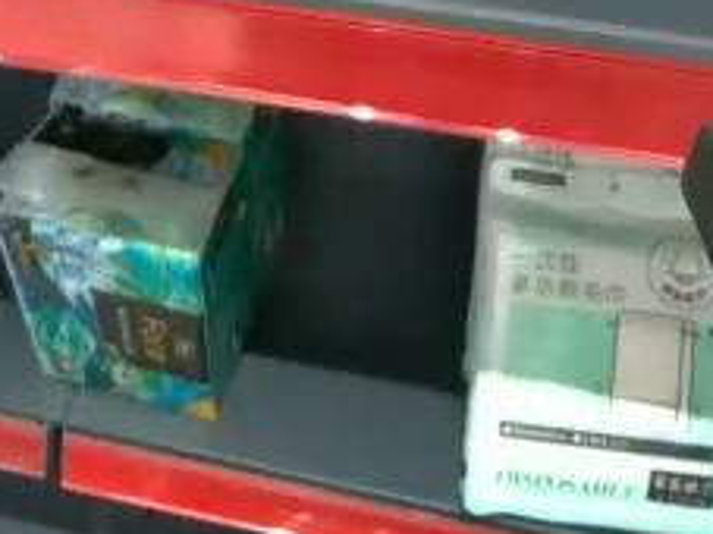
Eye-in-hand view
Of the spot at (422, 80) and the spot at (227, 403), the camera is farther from the spot at (227, 403).
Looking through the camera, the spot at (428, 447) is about 28.5 inches away.
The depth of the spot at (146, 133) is 24.2 inches.
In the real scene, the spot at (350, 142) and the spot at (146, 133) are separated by 10.5 inches, point to point.
